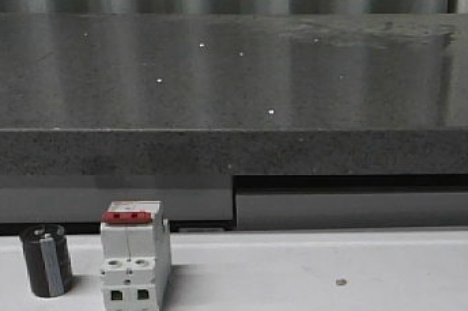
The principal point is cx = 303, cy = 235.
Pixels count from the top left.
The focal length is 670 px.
Measured from the camera, what are the coordinates of the white breaker along x right, y down, z forward? Please use cm.
(-11.1, 2.0, 43.6)

Compute the position of the dark cylinder relative to the camera in cm. Axis convention: x right, y down, z forward.
(-18.0, 1.8, 46.9)

